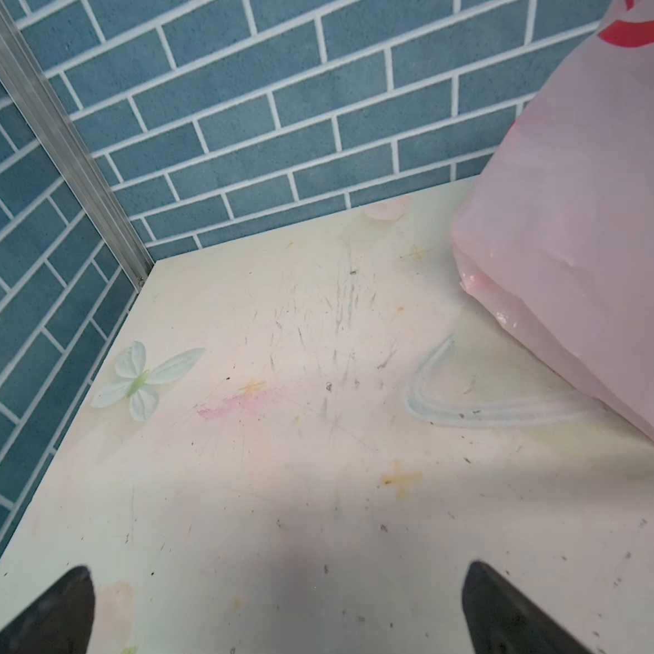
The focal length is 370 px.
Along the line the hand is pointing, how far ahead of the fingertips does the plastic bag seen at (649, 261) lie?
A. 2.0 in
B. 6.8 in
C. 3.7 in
C
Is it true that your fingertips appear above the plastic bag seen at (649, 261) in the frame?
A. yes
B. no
B
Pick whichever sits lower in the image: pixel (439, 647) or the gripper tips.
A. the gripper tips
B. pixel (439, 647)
B
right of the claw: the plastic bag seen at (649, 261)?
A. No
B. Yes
B
